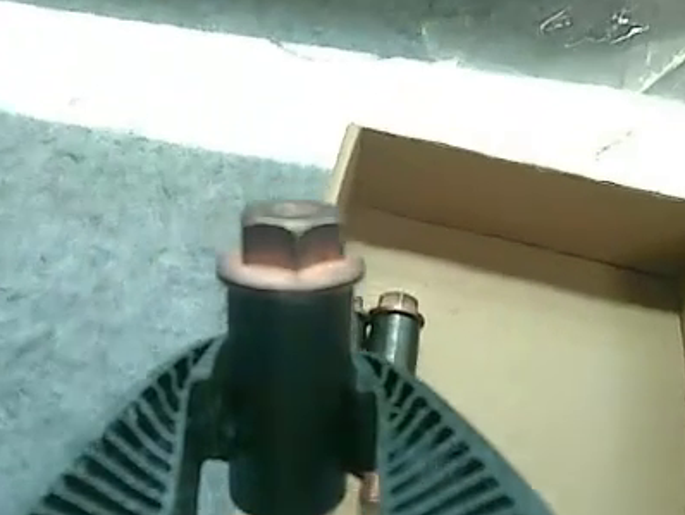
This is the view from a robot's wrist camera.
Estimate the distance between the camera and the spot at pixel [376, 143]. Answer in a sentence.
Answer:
The estimated depth of the spot at pixel [376, 143] from the camera is 29.1 centimeters.
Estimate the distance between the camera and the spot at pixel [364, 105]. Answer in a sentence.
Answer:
The estimated depth of the spot at pixel [364, 105] from the camera is 36.0 centimeters.
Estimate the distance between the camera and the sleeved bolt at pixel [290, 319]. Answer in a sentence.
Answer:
The estimated depth of the sleeved bolt at pixel [290, 319] from the camera is 10.8 centimeters.
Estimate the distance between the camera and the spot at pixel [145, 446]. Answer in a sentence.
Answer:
The estimated depth of the spot at pixel [145, 446] from the camera is 9.8 centimeters.
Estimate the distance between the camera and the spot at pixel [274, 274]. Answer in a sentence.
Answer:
The estimated depth of the spot at pixel [274, 274] from the camera is 10.8 centimeters.
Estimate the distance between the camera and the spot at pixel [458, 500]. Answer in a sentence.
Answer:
The estimated depth of the spot at pixel [458, 500] from the camera is 9.2 centimeters.
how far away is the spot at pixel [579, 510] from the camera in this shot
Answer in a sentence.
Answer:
The spot at pixel [579, 510] is at a depth of 26.7 centimeters.
